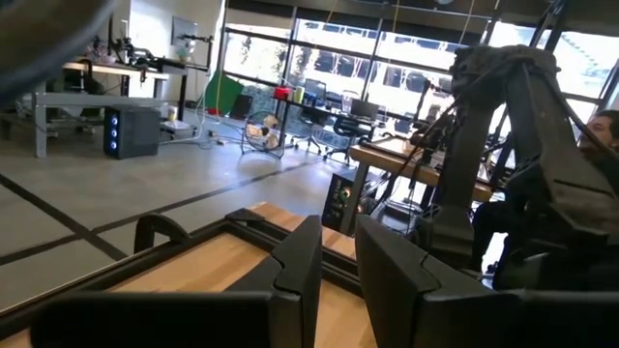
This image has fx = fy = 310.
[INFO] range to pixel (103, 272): 0.431m.
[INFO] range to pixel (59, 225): 1.894m.
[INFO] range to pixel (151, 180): 2.777m.
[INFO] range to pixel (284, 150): 4.530m.
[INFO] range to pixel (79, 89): 3.021m.
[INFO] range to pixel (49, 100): 2.686m.
